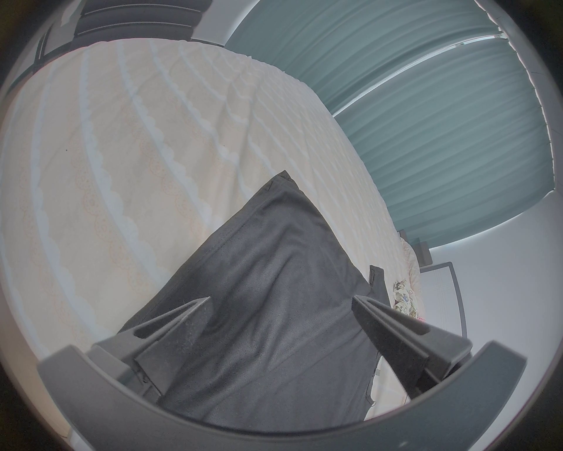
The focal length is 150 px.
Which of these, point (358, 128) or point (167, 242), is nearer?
point (167, 242)

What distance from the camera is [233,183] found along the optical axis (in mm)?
189

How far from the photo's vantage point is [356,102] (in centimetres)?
100.6

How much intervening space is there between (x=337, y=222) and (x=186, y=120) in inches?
14.03

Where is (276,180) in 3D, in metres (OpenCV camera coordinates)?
(-0.009, -0.074, 0.245)

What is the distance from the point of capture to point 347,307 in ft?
0.901

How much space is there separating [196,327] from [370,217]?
2.274 ft

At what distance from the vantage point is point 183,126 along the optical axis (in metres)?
0.162

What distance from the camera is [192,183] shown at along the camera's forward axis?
15.4 centimetres

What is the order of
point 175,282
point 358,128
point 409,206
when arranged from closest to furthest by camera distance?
point 175,282 < point 358,128 < point 409,206

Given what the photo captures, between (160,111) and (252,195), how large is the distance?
18.0 centimetres

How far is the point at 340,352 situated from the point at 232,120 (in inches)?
18.23

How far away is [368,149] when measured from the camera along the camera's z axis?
1204 mm

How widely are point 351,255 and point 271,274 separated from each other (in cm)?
25.6

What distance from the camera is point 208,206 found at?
15.9 cm

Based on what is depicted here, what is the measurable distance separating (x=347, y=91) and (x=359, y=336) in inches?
63.48

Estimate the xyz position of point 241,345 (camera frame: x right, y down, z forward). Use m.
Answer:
(-0.040, 0.120, 0.124)

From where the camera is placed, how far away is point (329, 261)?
27.5 cm

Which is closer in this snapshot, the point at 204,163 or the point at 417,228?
the point at 204,163

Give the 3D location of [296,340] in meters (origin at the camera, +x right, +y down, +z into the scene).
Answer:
(0.019, 0.152, 0.170)

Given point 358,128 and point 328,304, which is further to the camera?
point 358,128

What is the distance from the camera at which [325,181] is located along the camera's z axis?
0.386 m

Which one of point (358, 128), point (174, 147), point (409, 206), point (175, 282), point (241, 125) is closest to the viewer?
point (175, 282)
